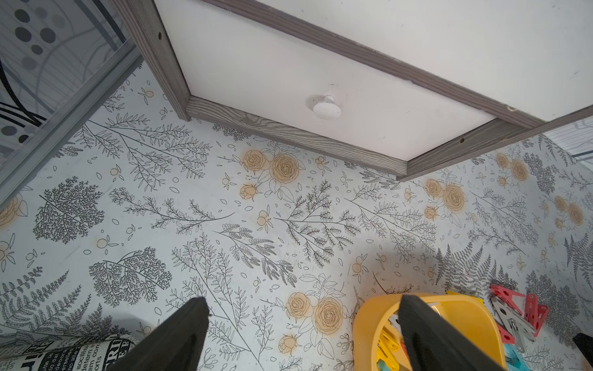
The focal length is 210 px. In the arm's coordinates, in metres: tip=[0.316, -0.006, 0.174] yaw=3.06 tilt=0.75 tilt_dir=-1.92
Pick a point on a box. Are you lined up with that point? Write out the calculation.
Box: at (365, 324)
Going straight down, the gripper lands at: (267, 266)
Offset right in the picture ≈ 0.105 m
Offset up in the picture ≈ -0.056 m
Picture right, in the arm's axes = (cos(yaw), sin(yaw)) = (cos(3.06), sin(3.06)) = (-0.997, 0.082)
Picture up, in the arm's axes = (-sin(yaw), cos(yaw)) = (-0.082, -0.997)
Move = offset right × picture right + offset up × picture up = 0.105 × (-0.997, 0.082) + (-0.056) × (-0.082, -0.997) = (-0.100, 0.064) m
Target = tip + move = (0.316, -0.006) + (-0.100, 0.064) = (0.216, 0.058) m
Distance to move = √((-0.100)² + 0.064²) = 0.119 m
Lined up (within 0.02 m)? 0.119 ≥ 0.02, so no
